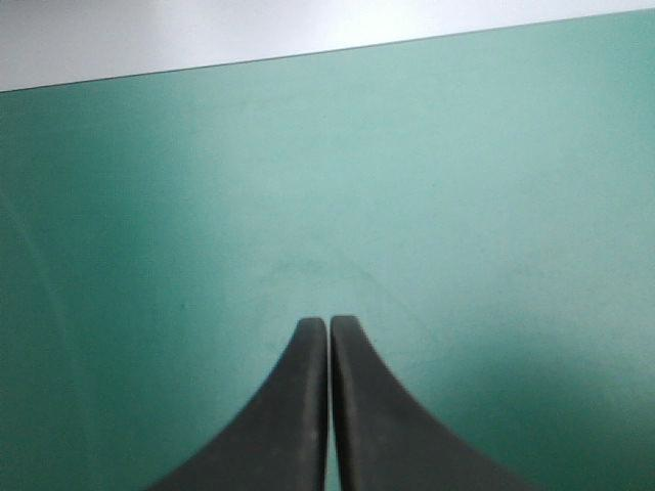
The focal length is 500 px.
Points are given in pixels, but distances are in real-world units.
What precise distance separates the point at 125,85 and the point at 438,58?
1.068ft

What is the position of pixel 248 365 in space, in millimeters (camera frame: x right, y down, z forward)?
(-53, 103, 358)

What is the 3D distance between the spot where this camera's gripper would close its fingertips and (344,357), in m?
0.03

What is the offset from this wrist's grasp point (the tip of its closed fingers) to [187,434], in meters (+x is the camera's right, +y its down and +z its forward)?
(-0.089, 0.107, 0.210)

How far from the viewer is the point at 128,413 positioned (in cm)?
33.4

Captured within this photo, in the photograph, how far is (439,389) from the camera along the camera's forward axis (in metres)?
0.36

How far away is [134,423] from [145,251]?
0.13 metres

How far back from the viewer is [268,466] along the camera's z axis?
0.06 m

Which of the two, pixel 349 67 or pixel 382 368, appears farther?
pixel 349 67

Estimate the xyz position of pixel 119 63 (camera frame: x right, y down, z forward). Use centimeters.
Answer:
(-20.1, -15.5, 50.3)

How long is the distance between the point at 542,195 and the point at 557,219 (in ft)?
0.09

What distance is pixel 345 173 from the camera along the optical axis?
0.46 meters

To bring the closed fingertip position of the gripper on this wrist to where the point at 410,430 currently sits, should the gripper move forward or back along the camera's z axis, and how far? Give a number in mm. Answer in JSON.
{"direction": "back", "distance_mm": 49}

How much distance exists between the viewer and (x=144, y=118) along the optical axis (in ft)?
1.55

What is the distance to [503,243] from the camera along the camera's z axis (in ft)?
1.42

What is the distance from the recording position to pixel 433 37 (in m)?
0.57

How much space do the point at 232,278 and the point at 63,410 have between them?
0.14 metres

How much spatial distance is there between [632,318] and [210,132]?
0.39 metres

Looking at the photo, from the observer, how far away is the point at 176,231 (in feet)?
1.35

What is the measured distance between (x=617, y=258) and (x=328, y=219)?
249 millimetres

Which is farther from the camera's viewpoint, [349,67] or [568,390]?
[349,67]

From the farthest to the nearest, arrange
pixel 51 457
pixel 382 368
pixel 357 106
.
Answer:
pixel 357 106
pixel 51 457
pixel 382 368

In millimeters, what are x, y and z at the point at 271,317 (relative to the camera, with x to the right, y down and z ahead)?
(-39, 73, 378)

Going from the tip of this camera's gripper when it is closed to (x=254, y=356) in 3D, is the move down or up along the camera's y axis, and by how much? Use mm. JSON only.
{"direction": "down", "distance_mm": 66}

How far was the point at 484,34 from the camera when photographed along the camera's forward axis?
582 mm

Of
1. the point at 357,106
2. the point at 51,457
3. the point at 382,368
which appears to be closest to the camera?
the point at 382,368
